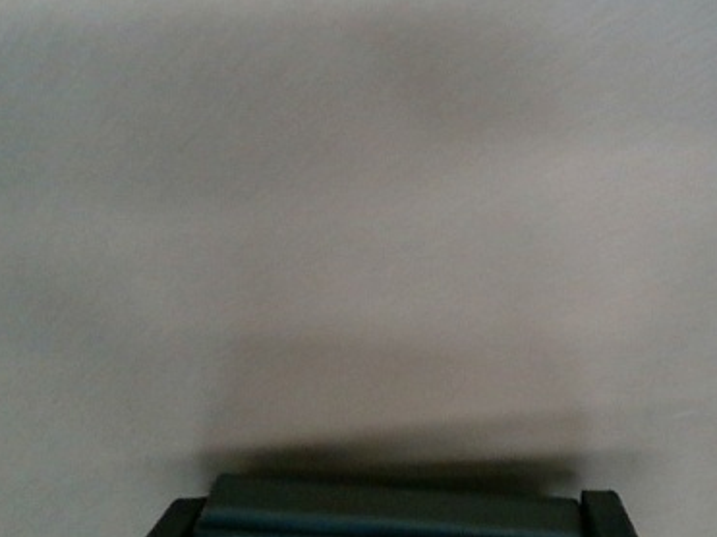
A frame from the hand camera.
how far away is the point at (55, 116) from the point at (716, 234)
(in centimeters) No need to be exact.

Straight line: 12 cm.

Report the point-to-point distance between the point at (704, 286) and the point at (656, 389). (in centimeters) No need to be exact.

About 2 cm, straight-line.

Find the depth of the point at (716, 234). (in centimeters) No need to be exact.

It's 13 cm away.

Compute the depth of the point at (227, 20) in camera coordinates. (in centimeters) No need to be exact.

Estimated at 13 cm.

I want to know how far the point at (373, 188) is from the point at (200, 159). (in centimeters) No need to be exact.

Estimated: 3 cm.

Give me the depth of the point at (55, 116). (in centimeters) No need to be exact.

Approximately 13 cm.

